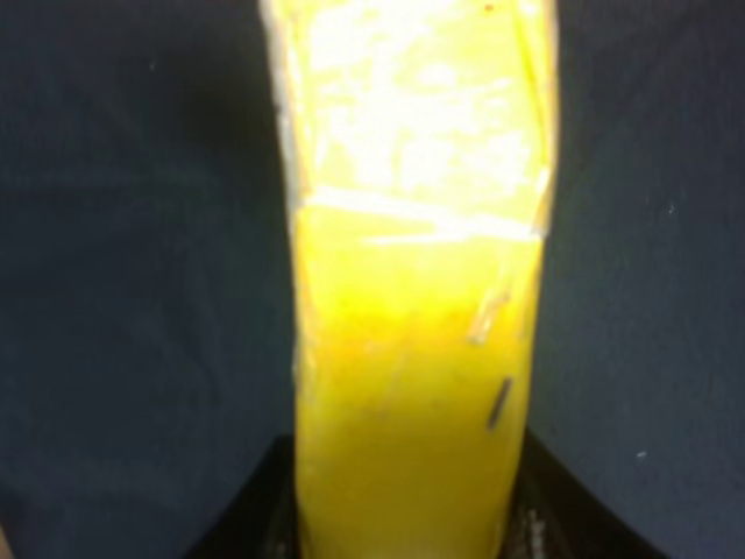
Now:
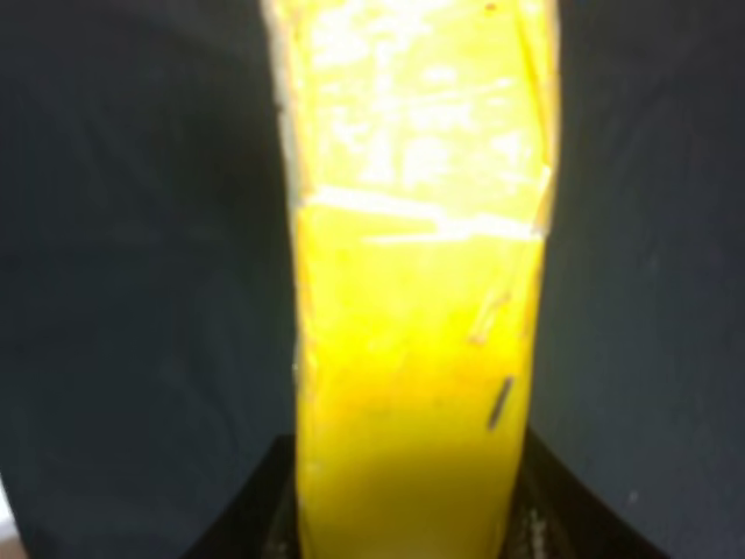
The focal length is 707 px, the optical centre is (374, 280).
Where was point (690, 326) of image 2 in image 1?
[705, 287]
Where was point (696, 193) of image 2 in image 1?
[718, 145]
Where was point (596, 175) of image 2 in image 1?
[612, 124]
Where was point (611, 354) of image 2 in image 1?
[621, 316]
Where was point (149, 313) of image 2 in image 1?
[130, 270]
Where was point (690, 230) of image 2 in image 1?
[710, 184]
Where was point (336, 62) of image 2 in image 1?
moved
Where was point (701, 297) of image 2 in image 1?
[718, 256]
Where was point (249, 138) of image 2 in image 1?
[237, 78]
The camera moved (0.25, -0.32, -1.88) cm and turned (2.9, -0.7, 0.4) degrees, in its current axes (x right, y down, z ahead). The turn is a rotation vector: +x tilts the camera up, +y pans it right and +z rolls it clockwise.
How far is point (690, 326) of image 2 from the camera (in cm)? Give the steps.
Match in image 1: (705, 287)
Lens distortion: small
Corrected for the turn = (705, 287) rotated by (-2.9, 0.7, -0.4) degrees = (716, 321)
Parallax in x = 716 − 690 = 26 px
Pixels from centre = 716 − 374 = 342 px
Depth = (focal length × move right − pixels from centre × move ahead) / parallax = (707 × 0.25 − 342 × (-1.88)) / 26 = (176.75 − (-642.96)) / 26 = 819.71 / 26 = 31.5 cm
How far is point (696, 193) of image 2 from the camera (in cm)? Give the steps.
Match in image 1: (718, 145)
Lens distortion: small
Corrected for the turn = (718, 145) rotated by (-2.9, 0.7, -0.4) degrees = (725, 179)
Parallax in x = 725 − 696 = 29 px
Pixels from centre = 725 − 374 = 351 px
Depth = (focal length × move right − pixels from centre × move ahead) / parallax = (707 × 0.25 − 351 × (-1.88)) / 29 = (176.75 − (-659.88)) / 29 = 836.63 / 29 = 28.8 cm
